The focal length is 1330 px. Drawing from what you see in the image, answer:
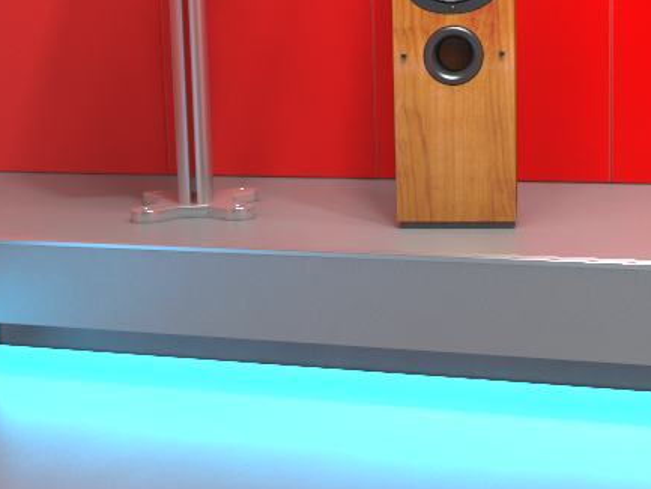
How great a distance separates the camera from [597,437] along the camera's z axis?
200 cm

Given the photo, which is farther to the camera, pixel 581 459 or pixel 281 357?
pixel 281 357

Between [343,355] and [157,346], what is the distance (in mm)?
366

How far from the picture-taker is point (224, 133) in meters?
3.01

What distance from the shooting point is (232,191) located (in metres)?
2.65

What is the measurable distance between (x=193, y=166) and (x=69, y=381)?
1.65 feet

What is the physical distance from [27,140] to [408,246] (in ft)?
4.40

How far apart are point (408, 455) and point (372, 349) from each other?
43 centimetres

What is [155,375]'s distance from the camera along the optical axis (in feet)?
7.75

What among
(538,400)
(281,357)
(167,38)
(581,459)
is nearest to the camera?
(581,459)

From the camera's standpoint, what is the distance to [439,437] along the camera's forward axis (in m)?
2.01

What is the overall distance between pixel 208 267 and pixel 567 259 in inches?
23.1

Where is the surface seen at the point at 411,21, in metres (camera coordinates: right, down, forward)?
(0.14, -0.38, 2.25)

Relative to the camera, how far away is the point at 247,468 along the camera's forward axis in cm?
190

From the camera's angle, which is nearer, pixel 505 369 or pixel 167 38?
pixel 505 369

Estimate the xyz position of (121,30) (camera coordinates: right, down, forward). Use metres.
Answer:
(-0.47, -0.49, 3.04)

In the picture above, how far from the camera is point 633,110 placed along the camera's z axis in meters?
2.71

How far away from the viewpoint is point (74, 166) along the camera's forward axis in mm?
3145

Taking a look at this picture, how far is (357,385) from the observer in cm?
227

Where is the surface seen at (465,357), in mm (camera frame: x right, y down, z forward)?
(238, 192, 2300)

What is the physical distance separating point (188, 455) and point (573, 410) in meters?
0.61

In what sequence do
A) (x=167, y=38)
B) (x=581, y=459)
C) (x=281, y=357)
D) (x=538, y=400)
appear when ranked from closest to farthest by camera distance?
(x=581, y=459), (x=538, y=400), (x=281, y=357), (x=167, y=38)

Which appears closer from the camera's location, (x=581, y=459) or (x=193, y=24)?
(x=581, y=459)
